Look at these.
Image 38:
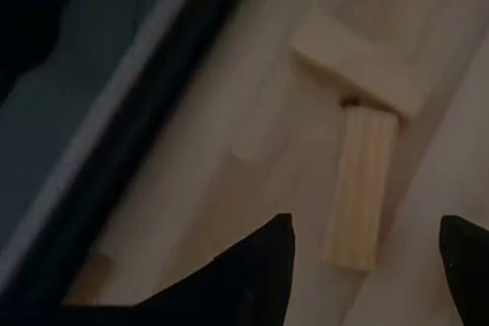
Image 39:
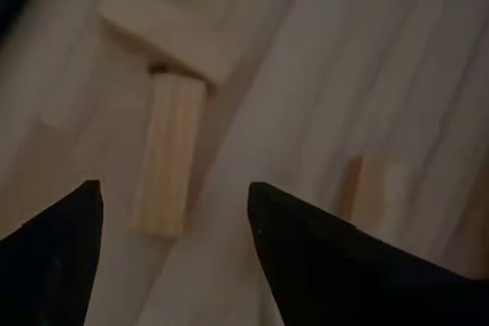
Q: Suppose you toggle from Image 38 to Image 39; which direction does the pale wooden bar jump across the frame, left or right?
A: left
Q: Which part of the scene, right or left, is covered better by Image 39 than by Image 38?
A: right
